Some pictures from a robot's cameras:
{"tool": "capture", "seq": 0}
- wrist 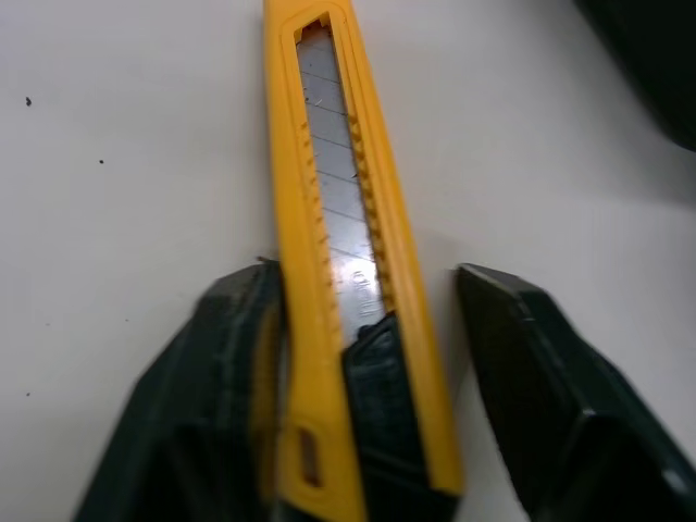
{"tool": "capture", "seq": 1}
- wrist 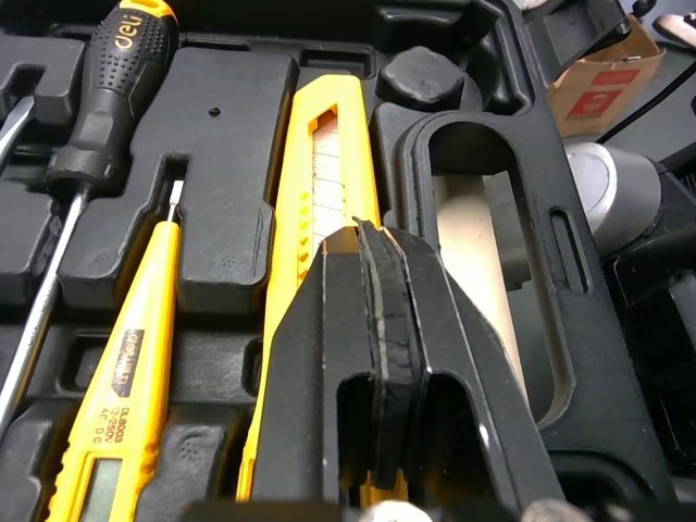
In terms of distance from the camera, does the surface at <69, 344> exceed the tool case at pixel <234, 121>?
nope
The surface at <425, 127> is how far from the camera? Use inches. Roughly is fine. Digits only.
5
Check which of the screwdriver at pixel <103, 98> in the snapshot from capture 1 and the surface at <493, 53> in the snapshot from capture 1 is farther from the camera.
surface at <493, 53> in the snapshot from capture 1
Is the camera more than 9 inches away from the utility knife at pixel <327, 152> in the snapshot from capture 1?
nope
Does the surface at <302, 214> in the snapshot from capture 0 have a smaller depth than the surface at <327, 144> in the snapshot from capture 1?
yep
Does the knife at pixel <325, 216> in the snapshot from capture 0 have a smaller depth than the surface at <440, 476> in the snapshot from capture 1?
nope
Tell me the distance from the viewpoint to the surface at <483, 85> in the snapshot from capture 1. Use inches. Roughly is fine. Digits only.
6
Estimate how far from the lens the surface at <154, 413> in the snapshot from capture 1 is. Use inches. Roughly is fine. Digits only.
4
